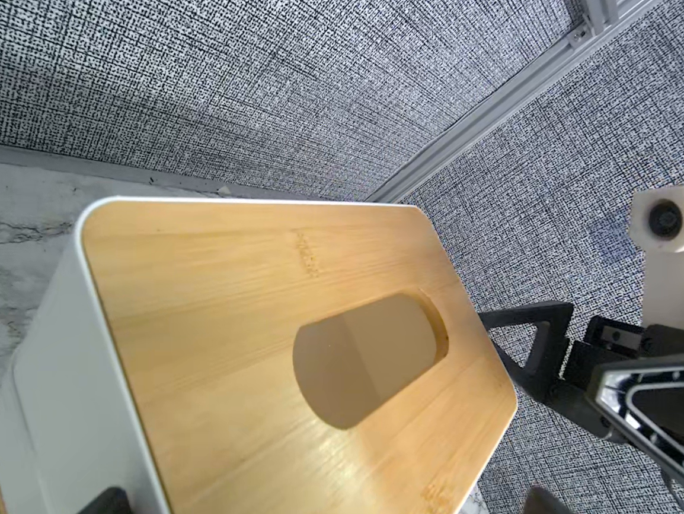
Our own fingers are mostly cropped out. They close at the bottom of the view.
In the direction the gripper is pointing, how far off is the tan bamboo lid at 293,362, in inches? 1.4 in
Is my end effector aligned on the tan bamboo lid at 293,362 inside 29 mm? yes
